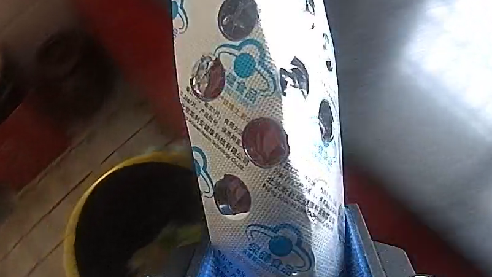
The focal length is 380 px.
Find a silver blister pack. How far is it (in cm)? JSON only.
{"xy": [254, 51], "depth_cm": 8.8}
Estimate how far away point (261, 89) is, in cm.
8.8
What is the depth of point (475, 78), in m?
0.218
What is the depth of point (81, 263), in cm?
41.7
